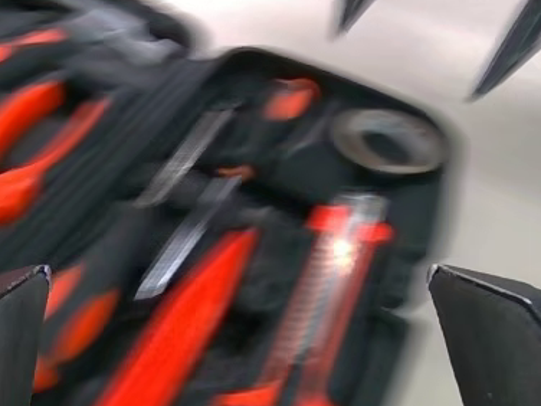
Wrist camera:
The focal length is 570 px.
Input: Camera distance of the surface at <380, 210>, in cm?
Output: 27.7
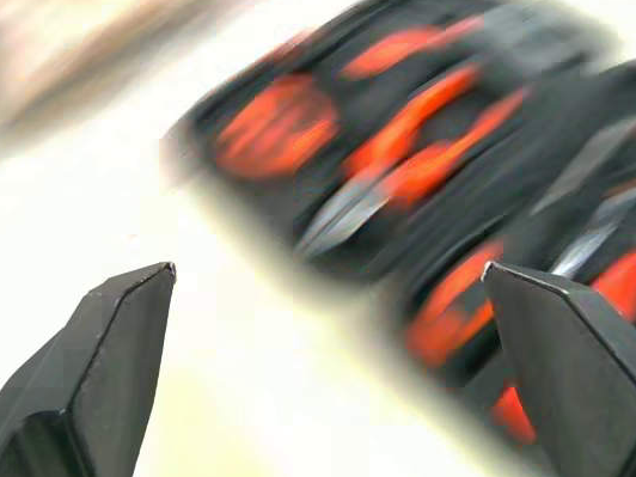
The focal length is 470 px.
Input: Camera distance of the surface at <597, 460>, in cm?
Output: 6.9
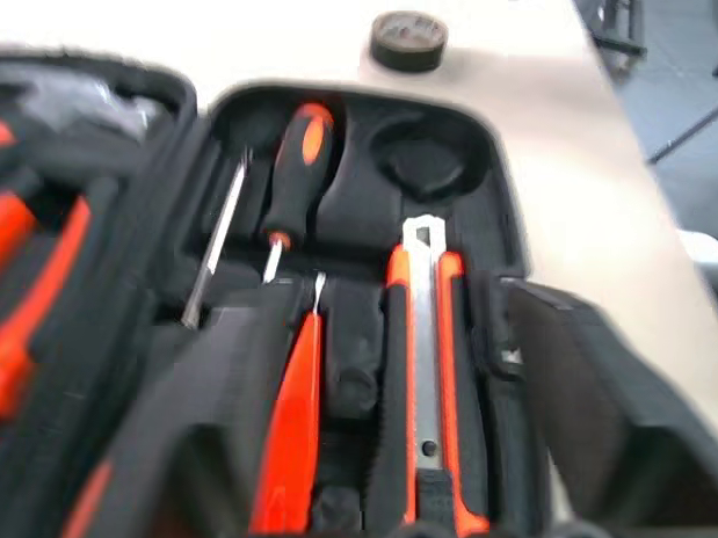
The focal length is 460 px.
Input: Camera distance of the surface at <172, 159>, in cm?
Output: 20.1
